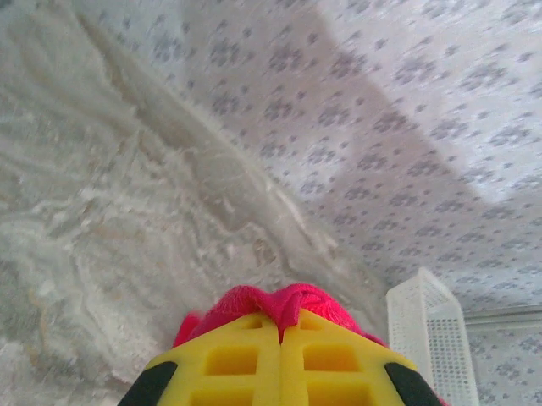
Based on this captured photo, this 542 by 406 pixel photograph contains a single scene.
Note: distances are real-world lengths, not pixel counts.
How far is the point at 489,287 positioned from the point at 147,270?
812 mm

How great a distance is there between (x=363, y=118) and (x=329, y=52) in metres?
0.119

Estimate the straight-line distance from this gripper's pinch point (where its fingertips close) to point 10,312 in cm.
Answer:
30.6

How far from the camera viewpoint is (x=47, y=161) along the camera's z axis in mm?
344

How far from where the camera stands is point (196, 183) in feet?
1.587

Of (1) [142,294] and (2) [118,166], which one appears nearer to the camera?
(1) [142,294]

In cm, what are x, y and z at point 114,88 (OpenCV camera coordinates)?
(-21.1, -15.1, 43.3)

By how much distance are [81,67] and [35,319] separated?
0.296 meters

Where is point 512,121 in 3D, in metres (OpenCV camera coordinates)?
(0.339, -0.117, 0.468)

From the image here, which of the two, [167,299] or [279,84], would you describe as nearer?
[167,299]

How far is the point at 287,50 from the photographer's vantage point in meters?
0.449

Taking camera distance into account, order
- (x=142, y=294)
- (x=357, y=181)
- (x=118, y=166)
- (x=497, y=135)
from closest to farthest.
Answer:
1. (x=142, y=294)
2. (x=118, y=166)
3. (x=497, y=135)
4. (x=357, y=181)

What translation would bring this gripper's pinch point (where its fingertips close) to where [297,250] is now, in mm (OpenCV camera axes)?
(40, 52, 519)

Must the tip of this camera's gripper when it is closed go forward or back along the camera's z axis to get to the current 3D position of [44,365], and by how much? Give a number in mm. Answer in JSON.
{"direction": "forward", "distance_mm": 198}

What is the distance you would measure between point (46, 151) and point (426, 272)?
0.766 meters

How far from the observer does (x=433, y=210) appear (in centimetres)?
63.8

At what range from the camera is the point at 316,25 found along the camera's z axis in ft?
1.371

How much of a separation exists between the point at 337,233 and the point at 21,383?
0.586 m

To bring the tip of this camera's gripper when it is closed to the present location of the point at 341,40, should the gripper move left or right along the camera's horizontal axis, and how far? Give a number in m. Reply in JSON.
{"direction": "right", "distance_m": 0.085}

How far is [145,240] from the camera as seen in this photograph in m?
0.397

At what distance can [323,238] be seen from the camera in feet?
2.263

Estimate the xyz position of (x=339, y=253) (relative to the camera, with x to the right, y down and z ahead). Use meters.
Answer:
(0.138, 0.107, 0.716)

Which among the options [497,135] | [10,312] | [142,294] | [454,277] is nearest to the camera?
[10,312]

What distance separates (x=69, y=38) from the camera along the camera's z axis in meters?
0.407

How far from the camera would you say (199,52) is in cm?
47.6

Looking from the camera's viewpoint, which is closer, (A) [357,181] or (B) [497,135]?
(B) [497,135]

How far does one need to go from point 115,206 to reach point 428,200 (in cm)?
52.7
